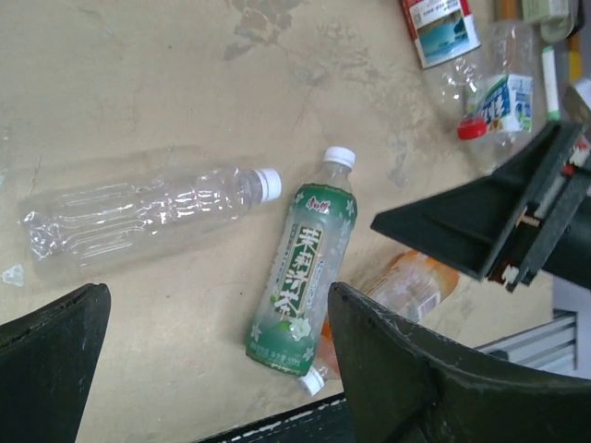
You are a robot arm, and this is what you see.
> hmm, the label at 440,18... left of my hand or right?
Right
